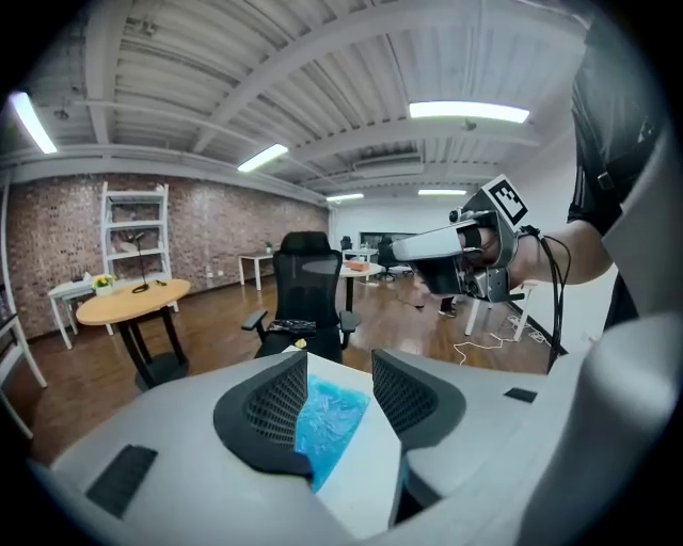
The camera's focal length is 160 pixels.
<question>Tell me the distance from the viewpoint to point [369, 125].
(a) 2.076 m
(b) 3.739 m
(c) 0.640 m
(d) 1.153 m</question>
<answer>a</answer>
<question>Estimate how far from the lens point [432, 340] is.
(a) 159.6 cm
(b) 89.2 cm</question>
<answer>a</answer>
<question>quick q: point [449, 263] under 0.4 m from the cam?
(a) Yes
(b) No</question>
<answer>a</answer>
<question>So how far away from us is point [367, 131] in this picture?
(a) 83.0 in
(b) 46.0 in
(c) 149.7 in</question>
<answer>a</answer>
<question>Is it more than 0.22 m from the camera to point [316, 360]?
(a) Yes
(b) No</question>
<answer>a</answer>
